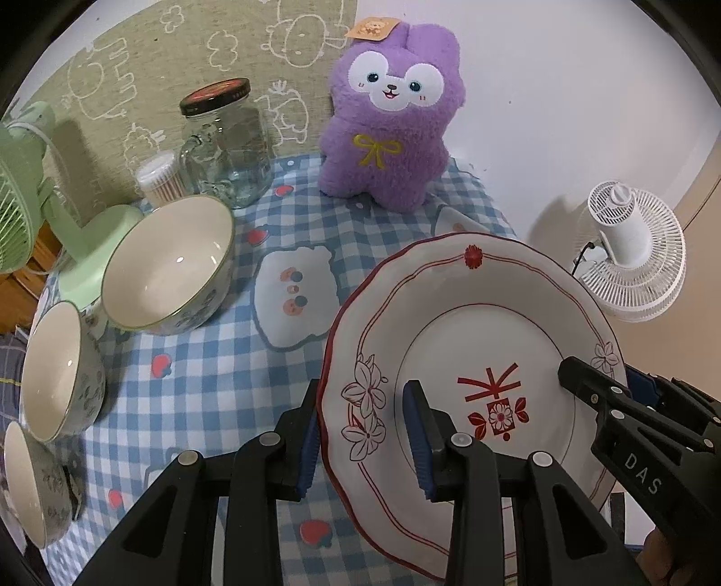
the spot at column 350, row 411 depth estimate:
3.9 in
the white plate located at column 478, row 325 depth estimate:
5.5 in
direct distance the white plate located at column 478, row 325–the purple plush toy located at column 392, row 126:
7.4 in
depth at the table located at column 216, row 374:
7.5 in
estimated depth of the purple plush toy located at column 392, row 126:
8.1 in
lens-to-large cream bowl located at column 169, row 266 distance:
7.8 in
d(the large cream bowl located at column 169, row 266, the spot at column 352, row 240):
6.8 in
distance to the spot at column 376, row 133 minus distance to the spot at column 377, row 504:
5.1 in
